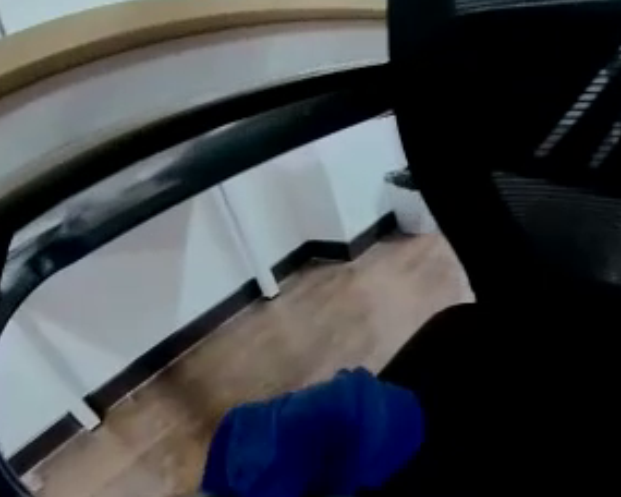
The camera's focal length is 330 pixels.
Prompt: Can you see the cloth? Format: JSON
Response: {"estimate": true}

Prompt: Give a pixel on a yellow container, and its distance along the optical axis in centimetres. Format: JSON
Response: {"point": null, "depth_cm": null}

